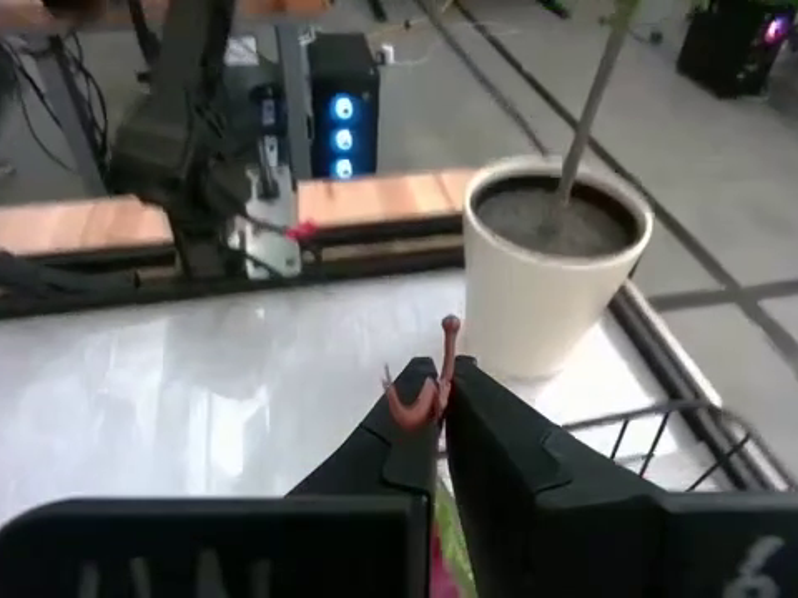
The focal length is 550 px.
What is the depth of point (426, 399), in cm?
8.5
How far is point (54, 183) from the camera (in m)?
1.973
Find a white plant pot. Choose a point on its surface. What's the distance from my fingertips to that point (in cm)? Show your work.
Where the fingertips would meet: at (452, 390), depth ≈ 10.9 cm
White plant pot: at (537, 296), depth ≈ 35.7 cm
Ahead = object depth − fingertip depth = 35.7 − 10.9 = 24.8 cm
Right of the fingertips ≈ 8.0 cm
Down from the fingertips ≈ -1.9 cm
Total distance = √(ahead² + right² + down²) = √(24.8² + 8.0² + (-1.9)²) = 26.1 cm
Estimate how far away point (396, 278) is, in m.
0.528
